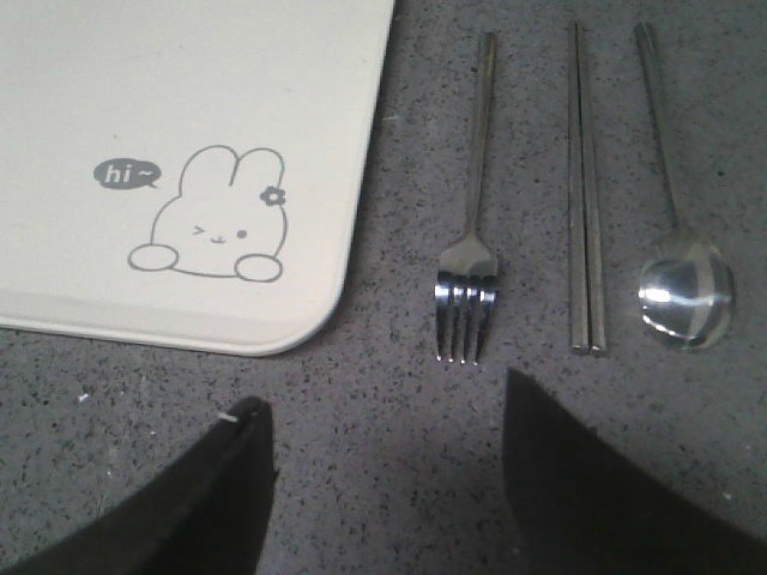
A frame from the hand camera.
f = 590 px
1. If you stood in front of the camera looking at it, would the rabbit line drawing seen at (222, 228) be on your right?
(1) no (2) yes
(2)
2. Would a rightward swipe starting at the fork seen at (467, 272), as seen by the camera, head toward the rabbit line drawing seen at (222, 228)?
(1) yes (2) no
(2)
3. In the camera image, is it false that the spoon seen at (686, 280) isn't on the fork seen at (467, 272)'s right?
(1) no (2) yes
(2)
